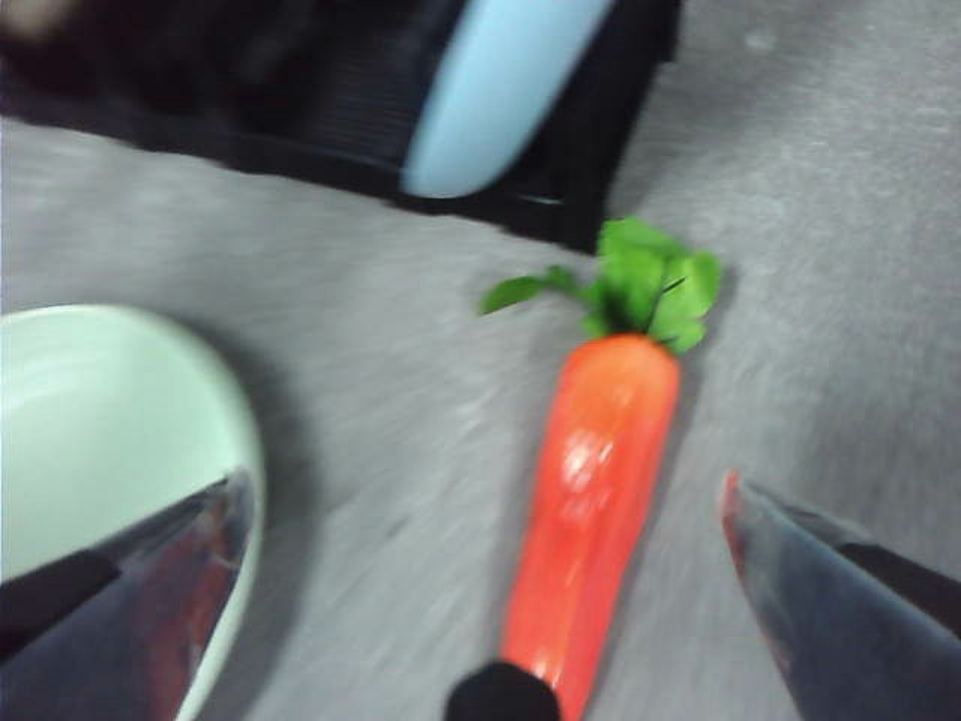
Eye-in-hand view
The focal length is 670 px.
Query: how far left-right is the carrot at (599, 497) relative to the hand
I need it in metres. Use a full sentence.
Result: Compared with the fingertips, the carrot at (599, 497) sits off to the side by 0.032 metres right.
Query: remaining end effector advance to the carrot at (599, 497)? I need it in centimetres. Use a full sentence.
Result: The carrot at (599, 497) lies ahead of the gripper tips, along the gripper axis, by 5.5 centimetres.
